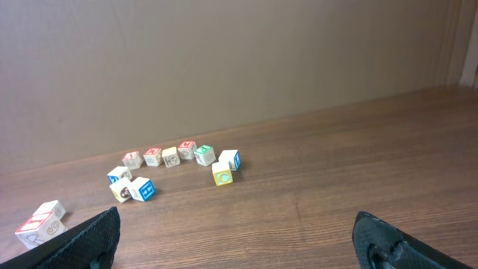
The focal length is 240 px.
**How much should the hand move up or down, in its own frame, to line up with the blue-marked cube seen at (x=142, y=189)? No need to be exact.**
Down by 19 centimeters.

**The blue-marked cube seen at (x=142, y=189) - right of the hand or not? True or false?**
False.

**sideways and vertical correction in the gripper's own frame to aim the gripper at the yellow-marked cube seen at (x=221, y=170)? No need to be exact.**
Left by 3 centimeters, down by 16 centimeters.

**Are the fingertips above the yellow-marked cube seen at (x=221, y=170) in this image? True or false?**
False.

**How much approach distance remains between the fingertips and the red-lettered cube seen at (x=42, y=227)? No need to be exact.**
14 centimeters.

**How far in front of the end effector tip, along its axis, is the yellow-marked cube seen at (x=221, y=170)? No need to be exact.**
28 centimeters.

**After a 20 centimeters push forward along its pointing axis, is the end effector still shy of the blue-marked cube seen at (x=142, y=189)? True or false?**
True.

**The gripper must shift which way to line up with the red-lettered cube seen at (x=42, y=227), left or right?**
Left.

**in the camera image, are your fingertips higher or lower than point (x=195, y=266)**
Higher.

